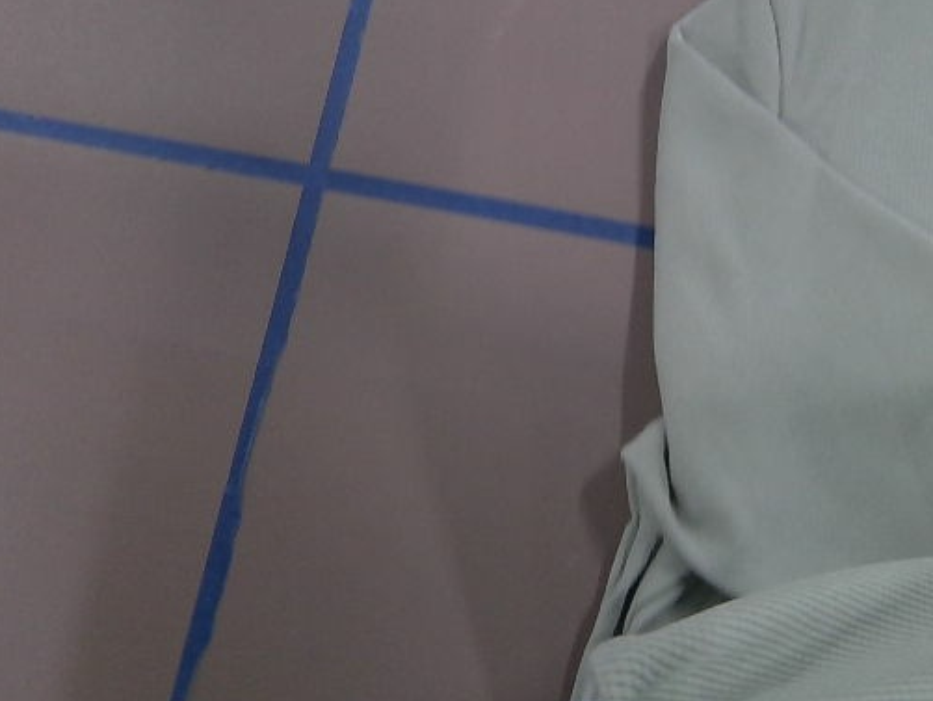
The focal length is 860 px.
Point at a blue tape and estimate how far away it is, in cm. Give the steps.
Position in the image: (357, 185)
Opposite edges: (330, 178), (653, 238)
Apparent size = √((653 − 330)² + (238 − 178)²) = 329 px
Physical size ≈ 14.5 cm
Depth = focal length × physical size ÷ apparent size = 860 × 14.5 ÷ 329 = 37.9 cm
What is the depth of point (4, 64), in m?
0.395
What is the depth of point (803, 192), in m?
0.378
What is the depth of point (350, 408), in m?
0.361
